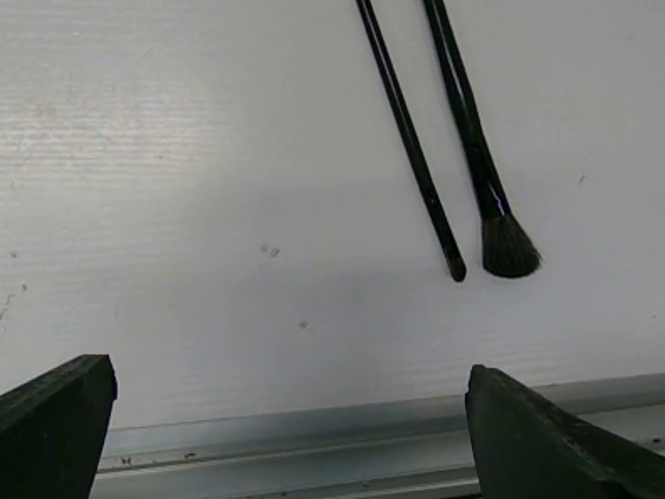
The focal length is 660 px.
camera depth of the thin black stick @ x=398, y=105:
32 centimetres.
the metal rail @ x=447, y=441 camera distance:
35 centimetres.
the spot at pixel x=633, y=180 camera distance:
35 centimetres.
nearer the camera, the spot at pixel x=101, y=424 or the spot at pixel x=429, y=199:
The spot at pixel x=101, y=424.
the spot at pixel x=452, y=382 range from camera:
34 centimetres.
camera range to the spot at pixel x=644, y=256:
36 centimetres.
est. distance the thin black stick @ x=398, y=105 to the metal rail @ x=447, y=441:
18 centimetres.
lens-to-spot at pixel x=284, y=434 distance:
34 centimetres.
